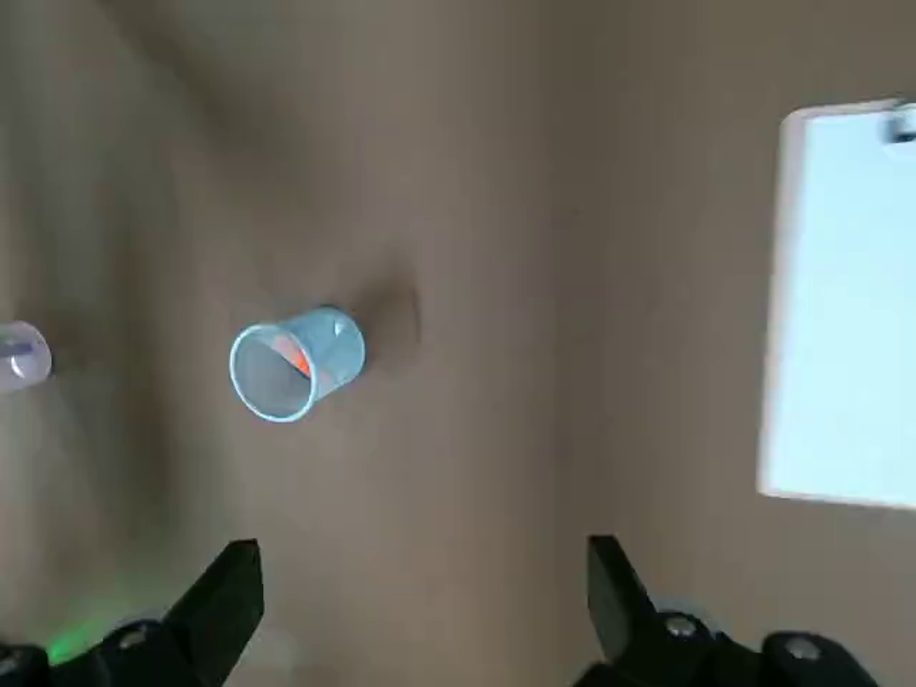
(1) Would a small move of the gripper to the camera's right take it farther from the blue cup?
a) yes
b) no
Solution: a
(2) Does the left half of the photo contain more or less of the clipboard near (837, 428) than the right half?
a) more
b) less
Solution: b
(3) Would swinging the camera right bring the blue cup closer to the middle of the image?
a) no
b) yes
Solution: a
